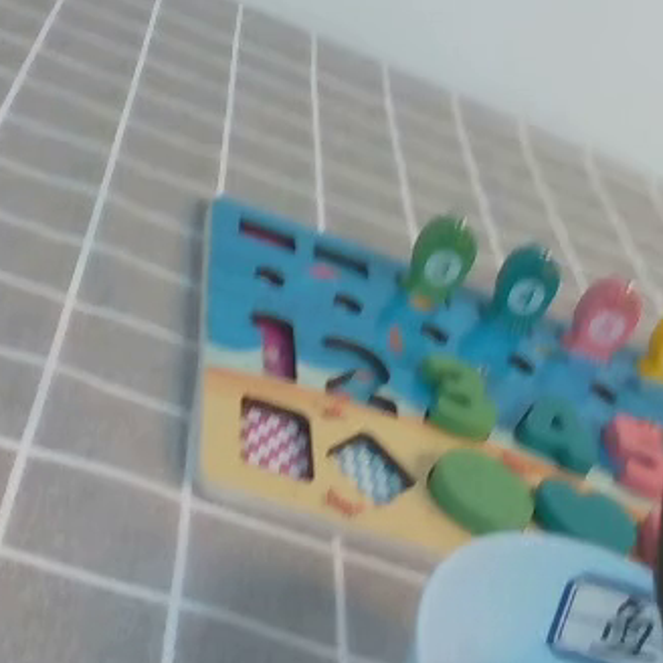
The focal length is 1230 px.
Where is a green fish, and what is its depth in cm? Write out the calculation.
Position in the image: (441, 259)
Opposite edges: (425, 309), (456, 217)
Apparent span = √((456 − 425)² + (309 − 217)²) = 97 px
Actual span ≈ 4.1 cm
Depth = focal length × actual span ÷ apparent span = 1230 × 4.1 ÷ 97 = 52.0 cm
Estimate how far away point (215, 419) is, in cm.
37.8
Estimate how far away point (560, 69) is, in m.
0.773
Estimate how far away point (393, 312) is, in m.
0.484
